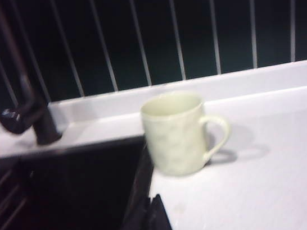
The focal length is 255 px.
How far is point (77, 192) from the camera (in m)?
0.364
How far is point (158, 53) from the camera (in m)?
0.543
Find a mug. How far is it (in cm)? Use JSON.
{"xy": [176, 133], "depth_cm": 31.6}
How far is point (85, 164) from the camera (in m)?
0.423
